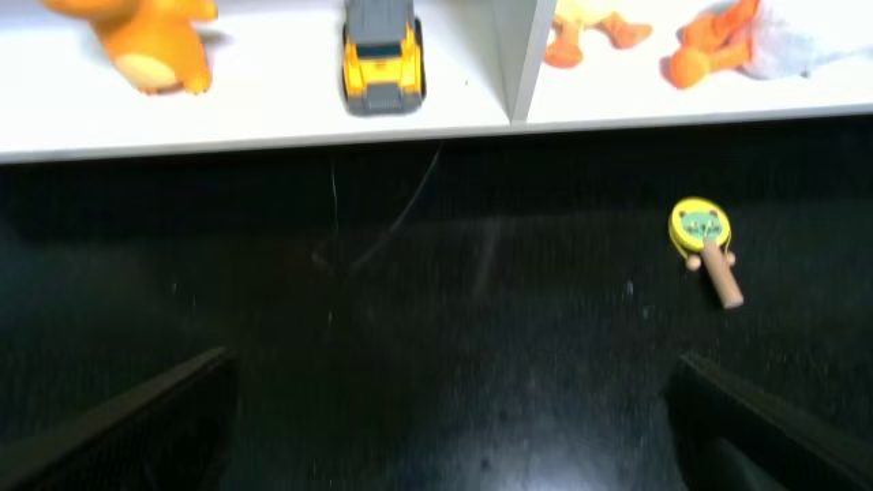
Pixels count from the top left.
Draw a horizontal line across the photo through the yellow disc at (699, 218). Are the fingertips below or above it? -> Below
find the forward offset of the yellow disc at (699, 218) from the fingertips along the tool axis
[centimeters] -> 31.5cm
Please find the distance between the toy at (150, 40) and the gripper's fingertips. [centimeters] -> 33.5cm
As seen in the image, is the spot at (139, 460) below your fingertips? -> Yes
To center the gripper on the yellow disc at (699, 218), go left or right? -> Right
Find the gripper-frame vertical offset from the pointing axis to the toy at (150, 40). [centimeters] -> Up: 6.6cm
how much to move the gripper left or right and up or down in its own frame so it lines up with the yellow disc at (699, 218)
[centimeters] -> Right: 22.8cm; down: 8.2cm
